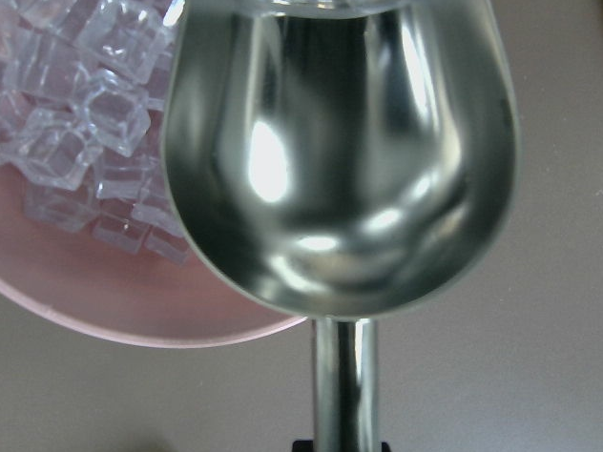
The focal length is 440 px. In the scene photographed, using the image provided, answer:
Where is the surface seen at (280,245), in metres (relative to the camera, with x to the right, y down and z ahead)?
(-0.007, 0.007, 0.152)

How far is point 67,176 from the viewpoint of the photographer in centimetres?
20.1

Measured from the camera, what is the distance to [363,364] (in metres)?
0.10

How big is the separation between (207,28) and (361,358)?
0.12 m

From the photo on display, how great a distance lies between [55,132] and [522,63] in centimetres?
26.4

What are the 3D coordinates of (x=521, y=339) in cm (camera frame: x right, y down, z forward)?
(14.3, 7.4, 28.6)

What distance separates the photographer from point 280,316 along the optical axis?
0.17 metres

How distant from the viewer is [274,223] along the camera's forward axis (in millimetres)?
154

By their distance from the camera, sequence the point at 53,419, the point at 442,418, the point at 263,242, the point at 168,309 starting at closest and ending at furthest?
the point at 263,242 → the point at 168,309 → the point at 53,419 → the point at 442,418

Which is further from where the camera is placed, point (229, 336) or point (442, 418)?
point (442, 418)

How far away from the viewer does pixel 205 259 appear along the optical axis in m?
0.14

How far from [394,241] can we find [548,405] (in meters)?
0.22

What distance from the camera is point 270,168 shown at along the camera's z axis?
6.17 inches

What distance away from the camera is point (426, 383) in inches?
11.06

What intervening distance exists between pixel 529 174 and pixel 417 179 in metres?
0.16

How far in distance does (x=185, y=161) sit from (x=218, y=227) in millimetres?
24

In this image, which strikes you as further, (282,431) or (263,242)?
(282,431)

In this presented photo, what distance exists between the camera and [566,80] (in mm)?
276

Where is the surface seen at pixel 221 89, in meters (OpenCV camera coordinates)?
(-0.028, -0.048, 0.156)

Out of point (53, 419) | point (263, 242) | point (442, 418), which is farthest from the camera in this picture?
point (442, 418)

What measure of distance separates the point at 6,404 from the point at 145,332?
15.3 cm

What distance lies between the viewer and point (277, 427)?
271 millimetres

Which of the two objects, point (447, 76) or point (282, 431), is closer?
point (447, 76)
